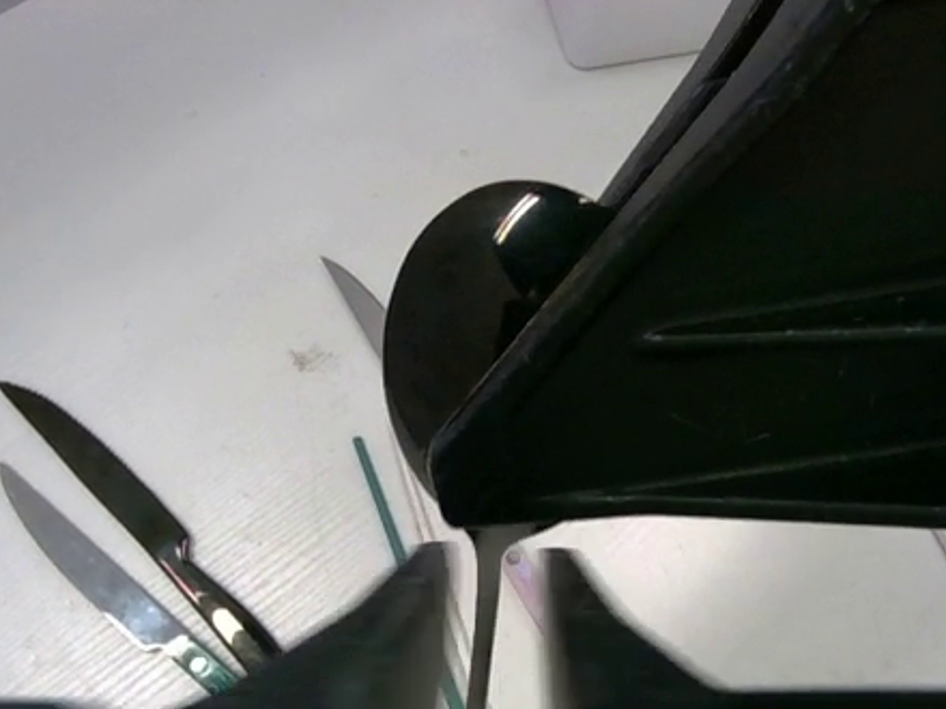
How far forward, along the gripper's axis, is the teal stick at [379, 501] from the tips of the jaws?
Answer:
about 15cm
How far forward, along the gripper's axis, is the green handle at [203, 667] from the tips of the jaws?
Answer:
about 8cm
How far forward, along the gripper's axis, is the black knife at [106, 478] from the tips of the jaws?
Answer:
about 15cm
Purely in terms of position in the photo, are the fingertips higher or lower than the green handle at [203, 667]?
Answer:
higher
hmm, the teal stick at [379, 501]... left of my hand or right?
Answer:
left
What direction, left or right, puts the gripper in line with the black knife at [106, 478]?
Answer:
left
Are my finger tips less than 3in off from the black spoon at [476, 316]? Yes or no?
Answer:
yes
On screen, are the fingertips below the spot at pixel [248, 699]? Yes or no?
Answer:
no
